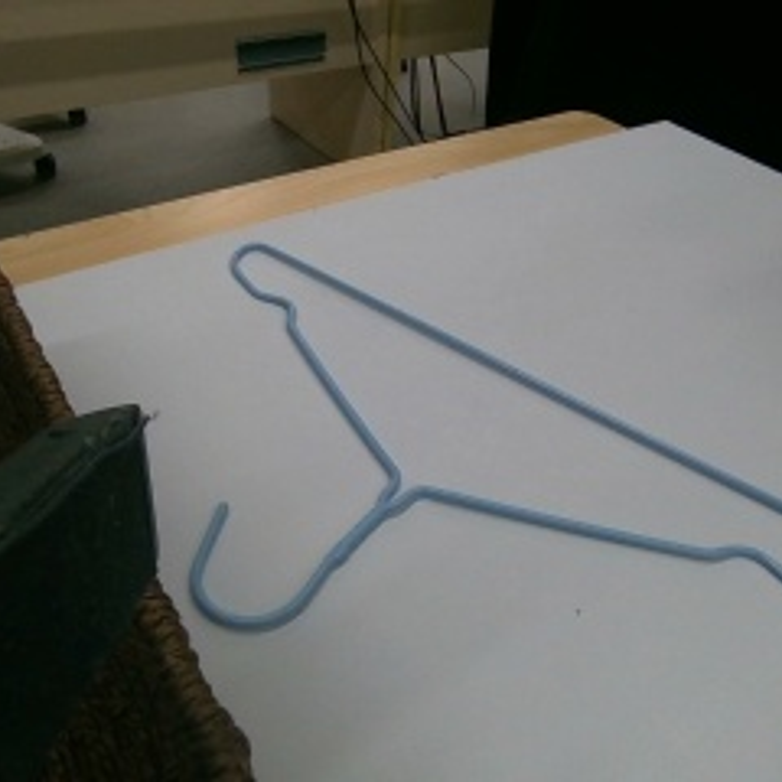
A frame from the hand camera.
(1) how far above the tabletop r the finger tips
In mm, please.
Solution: 160 millimetres
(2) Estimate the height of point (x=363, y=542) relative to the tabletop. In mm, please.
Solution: 0 millimetres
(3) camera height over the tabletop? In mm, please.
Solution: 240 millimetres
